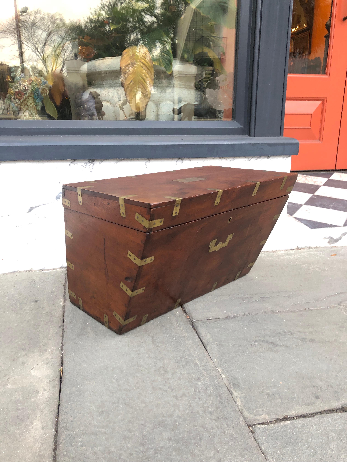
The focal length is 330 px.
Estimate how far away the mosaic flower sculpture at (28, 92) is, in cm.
170.3
